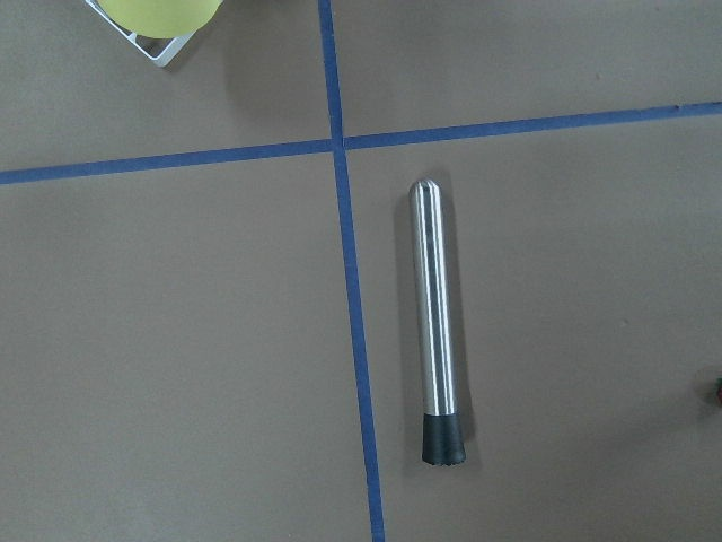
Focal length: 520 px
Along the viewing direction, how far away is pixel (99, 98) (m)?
0.401 metres.
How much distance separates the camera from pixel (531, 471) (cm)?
40.6 centimetres.
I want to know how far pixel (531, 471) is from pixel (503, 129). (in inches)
10.5 inches.
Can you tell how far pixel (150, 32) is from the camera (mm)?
317 millimetres.
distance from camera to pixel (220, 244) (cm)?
40.3 centimetres.
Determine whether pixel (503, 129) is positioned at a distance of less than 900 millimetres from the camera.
Yes.
